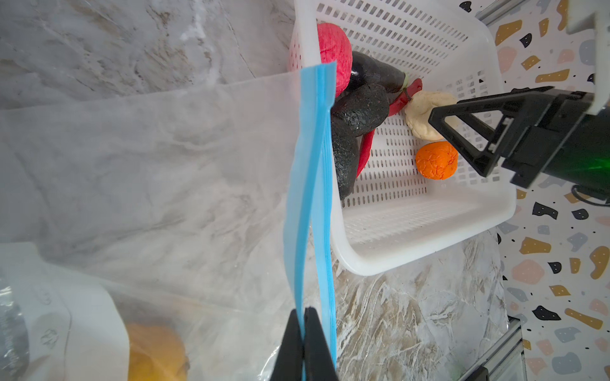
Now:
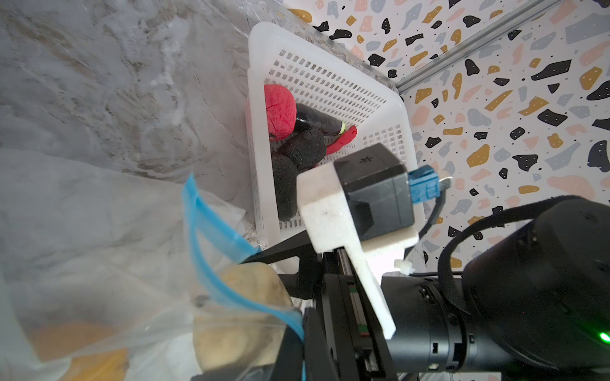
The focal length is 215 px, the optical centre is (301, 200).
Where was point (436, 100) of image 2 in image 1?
[527, 36]
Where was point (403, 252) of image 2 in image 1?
moved
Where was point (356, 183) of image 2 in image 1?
moved
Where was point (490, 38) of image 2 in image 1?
out of view
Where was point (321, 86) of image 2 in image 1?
[382, 23]
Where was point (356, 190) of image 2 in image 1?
moved
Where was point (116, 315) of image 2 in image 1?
[163, 302]
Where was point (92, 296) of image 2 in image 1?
[138, 282]
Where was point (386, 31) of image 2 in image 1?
out of view
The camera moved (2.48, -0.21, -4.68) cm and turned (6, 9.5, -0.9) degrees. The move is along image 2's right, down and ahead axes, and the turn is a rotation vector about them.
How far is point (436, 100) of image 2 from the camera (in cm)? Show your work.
Same point in image 1: (527, 36)
Lens distortion: small, but non-square pixels can throw off triangulation
Depth: about 66.4 cm
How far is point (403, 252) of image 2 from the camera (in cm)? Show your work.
Same point in image 1: it moved, so can't triangulate
Depth: about 11.2 cm
